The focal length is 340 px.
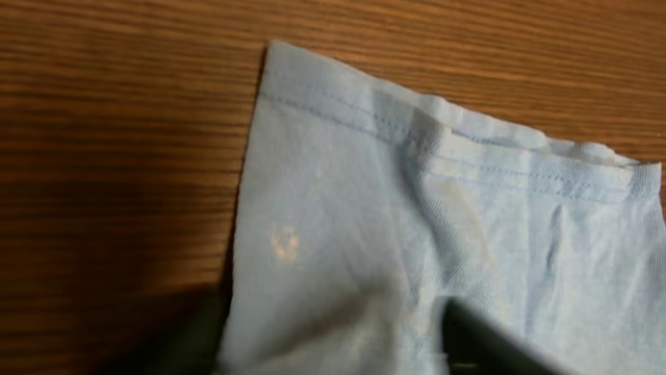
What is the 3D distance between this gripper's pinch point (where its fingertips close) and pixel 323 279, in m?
0.02

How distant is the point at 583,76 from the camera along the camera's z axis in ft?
0.50

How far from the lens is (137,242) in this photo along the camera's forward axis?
0.10 meters

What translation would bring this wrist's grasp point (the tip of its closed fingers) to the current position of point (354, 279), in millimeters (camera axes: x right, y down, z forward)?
(8, -2, 22)

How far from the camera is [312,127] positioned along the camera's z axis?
4.42 inches

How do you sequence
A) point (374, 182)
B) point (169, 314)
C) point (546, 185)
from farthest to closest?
1. point (546, 185)
2. point (374, 182)
3. point (169, 314)

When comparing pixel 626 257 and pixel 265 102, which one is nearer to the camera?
pixel 265 102

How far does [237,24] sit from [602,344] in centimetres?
20.5

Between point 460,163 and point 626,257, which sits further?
point 626,257

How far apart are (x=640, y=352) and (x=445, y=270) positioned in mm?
125

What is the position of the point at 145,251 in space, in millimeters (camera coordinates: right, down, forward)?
(-54, 18, 96)

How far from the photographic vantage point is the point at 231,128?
0.10m

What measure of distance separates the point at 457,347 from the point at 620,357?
5.30 inches

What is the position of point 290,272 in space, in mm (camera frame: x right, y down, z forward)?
(-14, 27, 110)

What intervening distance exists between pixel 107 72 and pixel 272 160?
0.169 ft

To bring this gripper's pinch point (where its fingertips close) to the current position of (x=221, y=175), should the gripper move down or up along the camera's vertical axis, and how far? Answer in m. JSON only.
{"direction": "up", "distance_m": 0.038}

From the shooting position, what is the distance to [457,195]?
0.428ft

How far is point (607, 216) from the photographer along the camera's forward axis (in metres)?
0.16

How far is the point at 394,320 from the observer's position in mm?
122

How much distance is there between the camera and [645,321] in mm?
167

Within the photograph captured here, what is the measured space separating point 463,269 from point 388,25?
0.314 feet

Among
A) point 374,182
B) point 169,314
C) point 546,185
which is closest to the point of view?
point 169,314

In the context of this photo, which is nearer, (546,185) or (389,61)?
(389,61)

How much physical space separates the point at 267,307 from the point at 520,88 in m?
0.13

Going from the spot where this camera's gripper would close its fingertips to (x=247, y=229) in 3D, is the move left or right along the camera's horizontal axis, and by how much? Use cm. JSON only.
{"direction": "left", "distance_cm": 2.6}

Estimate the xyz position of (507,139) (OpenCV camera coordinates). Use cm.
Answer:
(7.1, -2.0, 13.9)

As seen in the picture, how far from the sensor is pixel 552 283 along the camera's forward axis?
0.481 ft
